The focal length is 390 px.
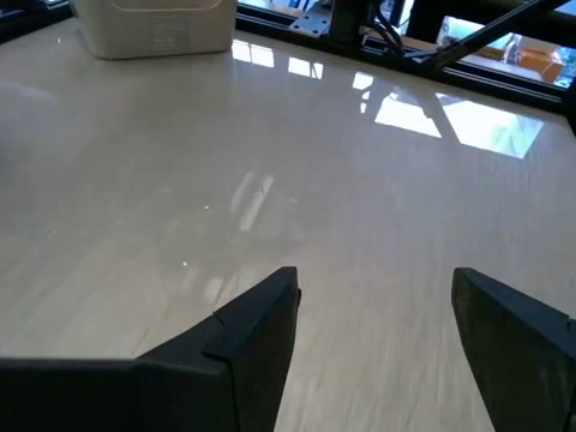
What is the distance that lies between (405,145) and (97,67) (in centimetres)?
36.5

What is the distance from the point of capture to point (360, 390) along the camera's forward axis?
0.738 feet

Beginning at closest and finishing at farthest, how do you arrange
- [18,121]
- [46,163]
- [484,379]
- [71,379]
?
[71,379]
[484,379]
[46,163]
[18,121]

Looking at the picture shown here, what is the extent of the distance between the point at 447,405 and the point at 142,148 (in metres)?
0.33

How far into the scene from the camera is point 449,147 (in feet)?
1.43

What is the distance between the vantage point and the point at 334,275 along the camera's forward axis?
285 mm

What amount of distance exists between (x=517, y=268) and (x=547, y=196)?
13.3 centimetres

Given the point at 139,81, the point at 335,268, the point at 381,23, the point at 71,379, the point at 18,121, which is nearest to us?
the point at 71,379

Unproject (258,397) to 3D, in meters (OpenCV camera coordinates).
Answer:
(-0.005, 0.035, 0.075)

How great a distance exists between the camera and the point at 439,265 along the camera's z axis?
30.2 cm

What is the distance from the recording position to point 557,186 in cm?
40.2

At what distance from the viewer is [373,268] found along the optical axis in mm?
294

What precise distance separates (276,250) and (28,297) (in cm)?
15.8

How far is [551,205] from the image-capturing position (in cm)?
37.4

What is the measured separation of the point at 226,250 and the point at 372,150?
205mm

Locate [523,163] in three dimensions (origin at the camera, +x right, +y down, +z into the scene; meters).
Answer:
(0.276, -0.061, 0.427)

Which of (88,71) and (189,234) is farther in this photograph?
(88,71)

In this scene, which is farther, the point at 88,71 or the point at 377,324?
the point at 88,71

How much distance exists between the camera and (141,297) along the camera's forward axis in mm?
259

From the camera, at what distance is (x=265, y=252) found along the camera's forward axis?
0.29 m

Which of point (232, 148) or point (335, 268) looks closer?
point (335, 268)

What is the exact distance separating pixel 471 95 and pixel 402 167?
0.25 metres

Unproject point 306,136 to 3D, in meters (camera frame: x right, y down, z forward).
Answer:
(0.021, -0.085, 0.418)
